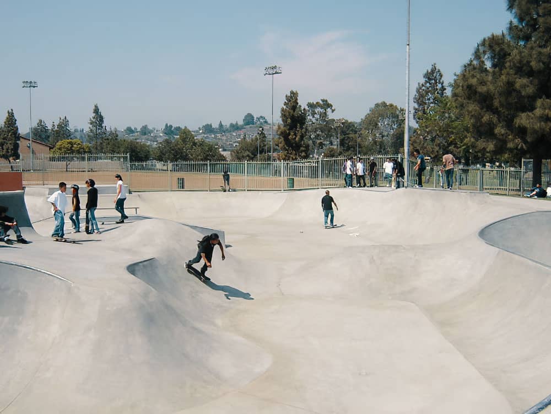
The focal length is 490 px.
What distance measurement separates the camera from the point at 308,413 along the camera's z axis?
6.22 m

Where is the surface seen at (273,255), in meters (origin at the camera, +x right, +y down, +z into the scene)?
(-0.06, 1.54, 15.76)

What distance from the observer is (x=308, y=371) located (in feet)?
24.5

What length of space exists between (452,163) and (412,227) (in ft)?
11.7

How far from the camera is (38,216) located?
24.8 m

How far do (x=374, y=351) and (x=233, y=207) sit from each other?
835 inches

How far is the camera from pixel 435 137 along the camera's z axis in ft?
201

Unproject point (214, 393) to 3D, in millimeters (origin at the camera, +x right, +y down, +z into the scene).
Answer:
(-816, 2493, 6617)

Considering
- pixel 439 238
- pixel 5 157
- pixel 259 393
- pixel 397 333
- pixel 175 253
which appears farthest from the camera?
pixel 5 157

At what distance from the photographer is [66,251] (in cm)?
1018

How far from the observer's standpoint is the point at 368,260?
496 inches

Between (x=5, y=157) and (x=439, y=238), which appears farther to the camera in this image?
(x=5, y=157)

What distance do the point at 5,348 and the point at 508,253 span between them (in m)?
9.14

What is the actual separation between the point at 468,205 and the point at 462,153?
40290 millimetres

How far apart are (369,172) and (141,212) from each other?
41.2 ft

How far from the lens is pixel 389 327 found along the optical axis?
30.4ft

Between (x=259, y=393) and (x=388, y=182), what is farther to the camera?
(x=388, y=182)

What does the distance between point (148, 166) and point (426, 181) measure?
19360mm

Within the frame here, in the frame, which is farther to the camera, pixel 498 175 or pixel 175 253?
pixel 498 175

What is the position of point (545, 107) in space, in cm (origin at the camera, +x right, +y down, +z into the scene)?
(1515, -555, 2772)

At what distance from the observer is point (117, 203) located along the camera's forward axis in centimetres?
1483

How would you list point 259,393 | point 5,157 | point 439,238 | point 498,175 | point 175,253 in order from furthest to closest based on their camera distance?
point 5,157
point 498,175
point 439,238
point 175,253
point 259,393

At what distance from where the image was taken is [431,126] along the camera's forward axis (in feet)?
175
